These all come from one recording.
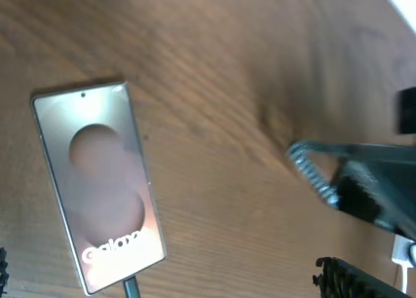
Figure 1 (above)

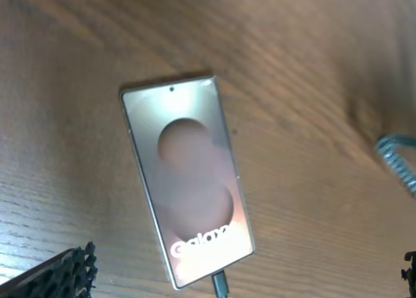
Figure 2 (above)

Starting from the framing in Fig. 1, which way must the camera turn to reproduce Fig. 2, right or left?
left
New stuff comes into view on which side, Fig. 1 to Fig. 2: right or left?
left
